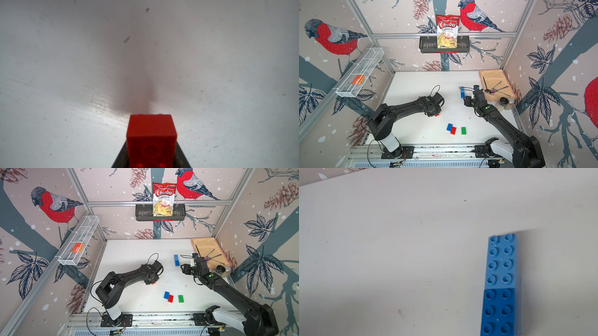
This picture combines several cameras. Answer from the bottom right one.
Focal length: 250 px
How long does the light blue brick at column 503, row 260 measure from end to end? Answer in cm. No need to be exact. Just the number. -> 5
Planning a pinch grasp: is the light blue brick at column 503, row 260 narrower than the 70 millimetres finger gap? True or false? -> True.
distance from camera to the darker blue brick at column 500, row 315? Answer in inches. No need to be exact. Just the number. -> 9
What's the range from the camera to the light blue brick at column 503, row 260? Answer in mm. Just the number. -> 236
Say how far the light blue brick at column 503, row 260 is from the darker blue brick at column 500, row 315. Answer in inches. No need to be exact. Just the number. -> 2
